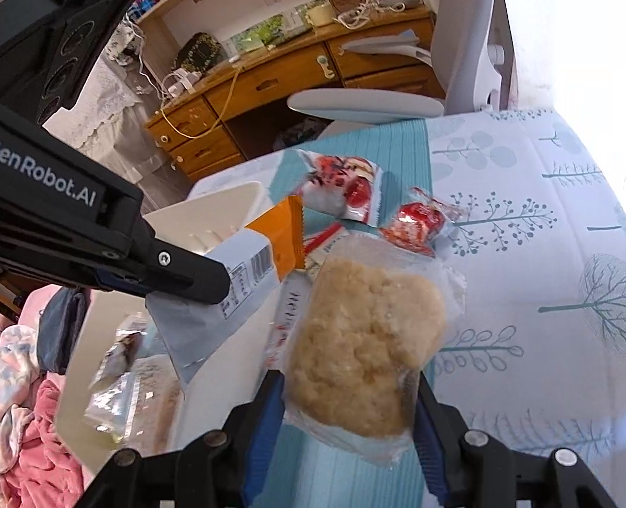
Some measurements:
<question>which is nearer, the pale rice-crisp cake at x=364, y=346 or the spot at x=296, y=62
Tell me briefly.</question>
<answer>The pale rice-crisp cake at x=364, y=346 is closest.</answer>
<question>What's the distance from my viewpoint to the spot at x=212, y=436, in centimeters? No need to be exact. Tell me briefly.</question>
<answer>Estimated at 7cm.</answer>
<question>From this vantage point, how far off is the spot at x=89, y=279, in centimeters? No need to be exact. Tell me briefly.</question>
<answer>It's about 12cm away.</answer>
<question>Can you tell if the spot at x=291, y=212 is closer to the camera than the spot at x=224, y=250? Answer yes or no.</question>
<answer>No</answer>
<question>Please report the distance between the lens and the spot at x=322, y=89. Use centimeters. No need to be exact. Tell me briefly.</question>
<answer>46cm from the camera.</answer>
<question>What distance separates the spot at x=217, y=103 from the camera, in centimeters? No need to be exact. Tell me briefly.</question>
<answer>Around 109cm.</answer>
